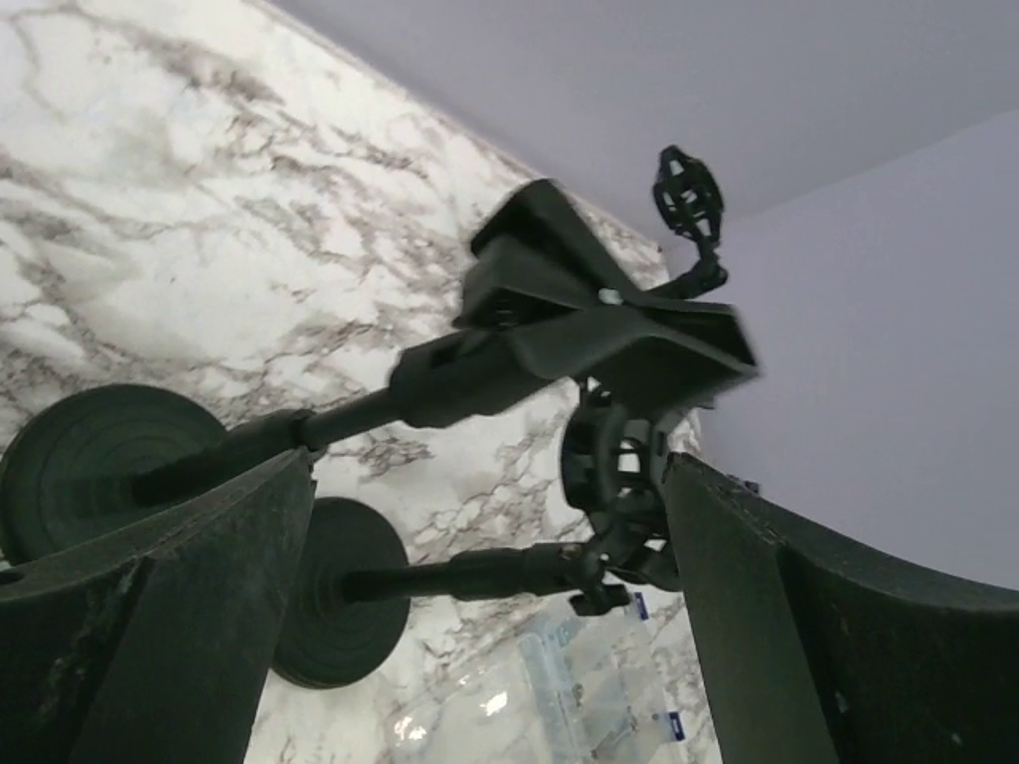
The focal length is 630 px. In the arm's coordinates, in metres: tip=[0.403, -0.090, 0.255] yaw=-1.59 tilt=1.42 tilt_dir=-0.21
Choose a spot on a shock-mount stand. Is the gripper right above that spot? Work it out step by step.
Shock-mount stand: pixel (115, 454)
Spot straight below the gripper: (102, 575)
Offset right in the image ≈ -0.014 m, ignoring height (the point only appears right of the landing spot because of the viewpoint)
Offset up in the image ≈ 0.052 m
Image right, in the arm's axes = (cos(yaw), sin(yaw)) = (cos(-1.59), sin(-1.59)) = (-0.019, -1.000)
Image up, in the arm's axes = (-sin(yaw), cos(yaw)) = (1.000, -0.019)
Move = offset right × image right + offset up × image up = -0.014 × (-0.019, -1.000) + 0.052 × (1.000, -0.019) = (0.052, 0.013) m
Goal = tip + move = (0.403, -0.090) + (0.052, 0.013) = (0.455, -0.077) m
Length of the move = √(0.052² + 0.013²) = 0.054 m
Lined up (within 0.02 m)? 0.054 ≥ 0.02, so no
